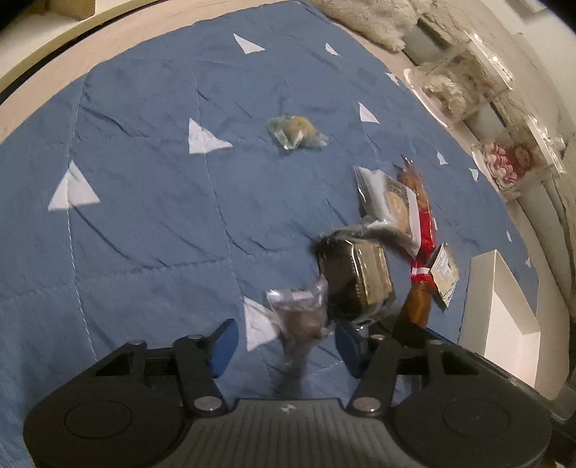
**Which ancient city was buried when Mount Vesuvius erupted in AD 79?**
Pompeii was buried by that eruption, along with nearby towns such as Herculaneum.

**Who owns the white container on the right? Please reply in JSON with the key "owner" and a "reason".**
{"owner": null, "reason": "The photo doesn't show who owns the container."}

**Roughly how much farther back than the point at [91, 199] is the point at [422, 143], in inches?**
9.4 in

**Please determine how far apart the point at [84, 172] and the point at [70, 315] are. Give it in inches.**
3.6 in

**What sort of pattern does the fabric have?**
It is dark blue with scattered white triangles and stitched lines.

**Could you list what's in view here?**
There are several small wrapped packets on a cloth, a white open container, some clear containers and a black gripper.

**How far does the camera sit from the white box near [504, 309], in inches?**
15.2 in

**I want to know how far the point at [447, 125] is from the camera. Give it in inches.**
20.1 in

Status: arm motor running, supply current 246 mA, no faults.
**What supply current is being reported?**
246 mA

